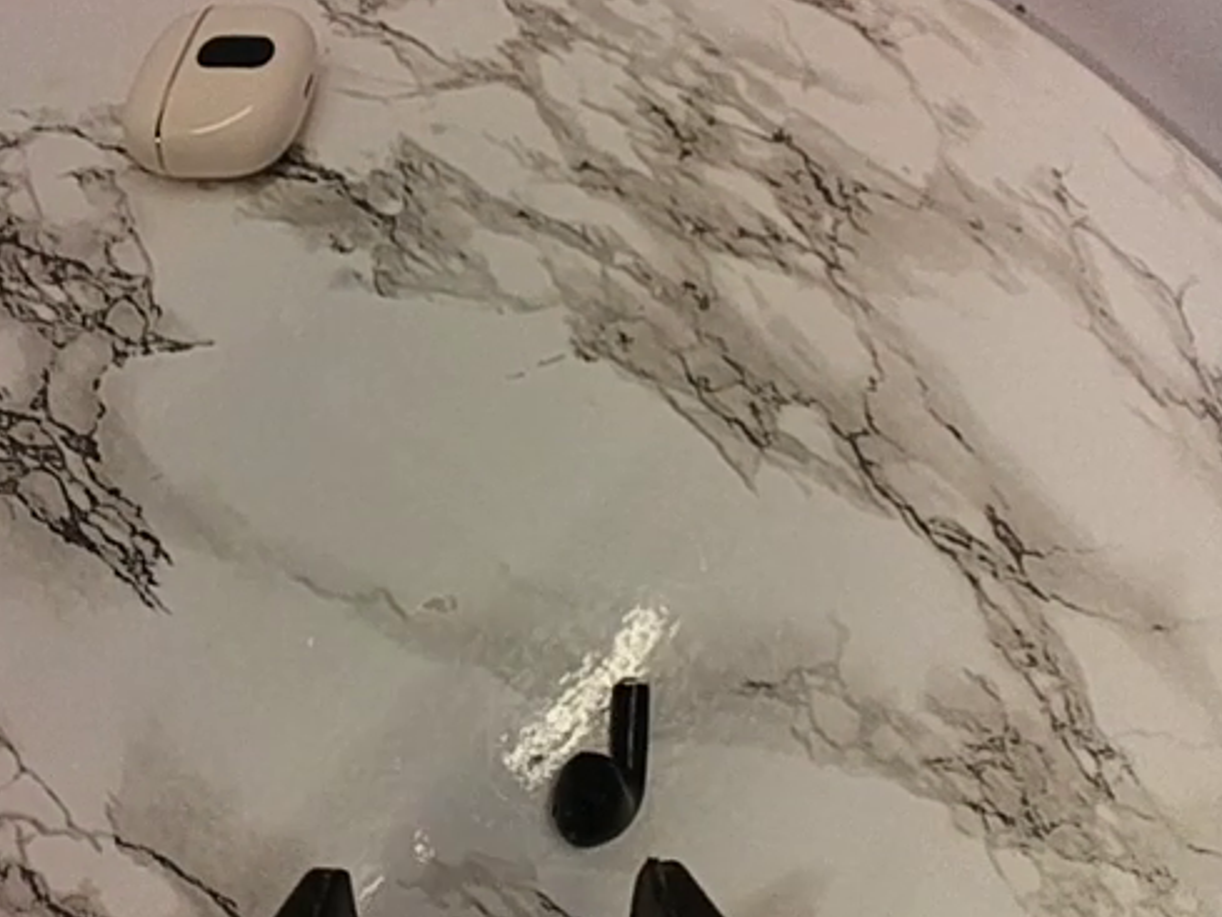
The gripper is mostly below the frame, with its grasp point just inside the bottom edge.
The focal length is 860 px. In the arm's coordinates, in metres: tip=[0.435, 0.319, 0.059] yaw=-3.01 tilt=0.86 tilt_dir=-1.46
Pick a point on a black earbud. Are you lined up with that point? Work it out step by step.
Black earbud: pixel (596, 800)
Where the gripper would land if it went straight down: (489, 879)
Offset right in the image ≈ 0.018 m
Offset up in the image ≈ 0.014 m
Image right, in the arm's axes = (cos(yaw), sin(yaw)) = (cos(-3.01), sin(-3.01)) = (-0.991, -0.131)
Image up, in the arm's axes = (-sin(yaw), cos(yaw)) = (0.131, -0.991)
Move = offset right × image right + offset up × image up = 0.018 × (-0.991, -0.131) + 0.014 × (0.131, -0.991) = (-0.016, -0.016) m
Goal = tip + move = (0.435, 0.319) + (-0.016, -0.016) = (0.419, 0.303) m
Length of the move = √((-0.016)² + (-0.016)²) = 0.023 m
Lined up (within 0.02 m)? 0.023 ≥ 0.02, so no
